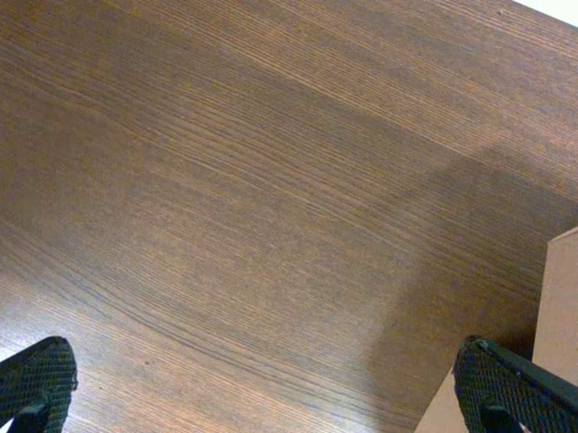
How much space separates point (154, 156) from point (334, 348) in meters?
0.244

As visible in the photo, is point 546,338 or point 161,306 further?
point 161,306

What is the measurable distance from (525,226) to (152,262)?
35.0 cm

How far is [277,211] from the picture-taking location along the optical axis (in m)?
0.363

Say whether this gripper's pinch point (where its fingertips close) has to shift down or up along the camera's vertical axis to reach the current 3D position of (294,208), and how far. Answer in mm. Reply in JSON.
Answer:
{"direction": "up", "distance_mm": 41}

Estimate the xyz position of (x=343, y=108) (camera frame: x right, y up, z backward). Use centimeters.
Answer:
(5.0, 10.0, -36.6)

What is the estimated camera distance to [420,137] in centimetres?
37.0

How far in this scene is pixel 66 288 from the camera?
1.163ft

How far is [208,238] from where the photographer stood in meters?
0.360

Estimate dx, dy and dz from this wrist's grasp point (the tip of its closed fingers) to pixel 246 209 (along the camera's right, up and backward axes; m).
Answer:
(-0.034, 0.040, -0.267)

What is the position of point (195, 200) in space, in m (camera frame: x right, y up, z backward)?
(-0.087, 0.015, -0.360)

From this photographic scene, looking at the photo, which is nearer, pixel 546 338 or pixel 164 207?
pixel 546 338

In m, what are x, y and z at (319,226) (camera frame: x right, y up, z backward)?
(0.028, -0.009, -0.365)

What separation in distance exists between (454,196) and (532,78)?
133 millimetres

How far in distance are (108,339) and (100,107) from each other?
0.218m

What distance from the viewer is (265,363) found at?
1.189 feet

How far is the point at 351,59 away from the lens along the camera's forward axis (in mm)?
367

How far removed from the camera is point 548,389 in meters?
0.069

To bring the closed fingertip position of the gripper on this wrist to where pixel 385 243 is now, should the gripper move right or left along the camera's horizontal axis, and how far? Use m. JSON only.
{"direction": "right", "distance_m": 0.095}

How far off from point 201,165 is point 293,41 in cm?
14.4

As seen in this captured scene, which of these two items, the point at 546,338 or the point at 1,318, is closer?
the point at 546,338

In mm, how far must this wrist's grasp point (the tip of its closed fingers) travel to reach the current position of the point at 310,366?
290

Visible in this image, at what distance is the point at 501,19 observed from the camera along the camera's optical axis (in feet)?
1.225

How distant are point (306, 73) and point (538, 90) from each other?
8.59 inches

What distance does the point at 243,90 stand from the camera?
36.2cm
